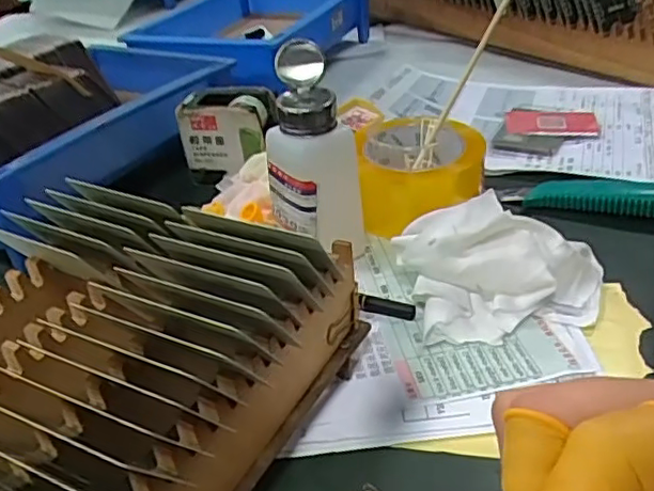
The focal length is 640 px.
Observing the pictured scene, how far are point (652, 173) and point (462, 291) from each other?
24.7cm

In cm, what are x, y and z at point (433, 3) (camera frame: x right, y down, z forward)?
(13.6, -30.9, 82.2)

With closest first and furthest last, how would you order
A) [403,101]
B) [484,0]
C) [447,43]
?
[403,101] < [484,0] < [447,43]

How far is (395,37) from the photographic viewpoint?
0.892 m

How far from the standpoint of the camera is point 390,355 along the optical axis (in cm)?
39.2

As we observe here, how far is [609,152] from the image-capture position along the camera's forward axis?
58.0 centimetres

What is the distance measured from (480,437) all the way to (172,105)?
38.4cm

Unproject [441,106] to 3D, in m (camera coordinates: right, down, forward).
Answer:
(0.121, -0.147, 0.677)

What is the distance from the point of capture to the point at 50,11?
1.054 meters

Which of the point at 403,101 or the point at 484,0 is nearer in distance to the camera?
the point at 403,101

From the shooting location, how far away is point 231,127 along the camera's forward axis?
0.552 m

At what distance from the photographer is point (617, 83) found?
0.691 metres

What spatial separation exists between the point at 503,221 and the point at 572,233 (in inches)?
3.79

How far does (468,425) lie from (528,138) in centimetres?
33.8

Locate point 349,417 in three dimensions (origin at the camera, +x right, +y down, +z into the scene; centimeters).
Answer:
(1.3, 9.4, 35.1)

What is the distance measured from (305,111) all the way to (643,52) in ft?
1.517

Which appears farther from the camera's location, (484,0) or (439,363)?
(484,0)

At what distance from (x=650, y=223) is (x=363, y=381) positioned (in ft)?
0.874

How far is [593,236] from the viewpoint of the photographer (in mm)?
479

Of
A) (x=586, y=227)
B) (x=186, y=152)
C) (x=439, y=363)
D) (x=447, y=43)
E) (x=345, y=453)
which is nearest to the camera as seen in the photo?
(x=345, y=453)

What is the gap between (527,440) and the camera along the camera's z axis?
164 millimetres

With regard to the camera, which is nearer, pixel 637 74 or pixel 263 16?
pixel 637 74

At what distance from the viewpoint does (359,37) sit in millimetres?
905
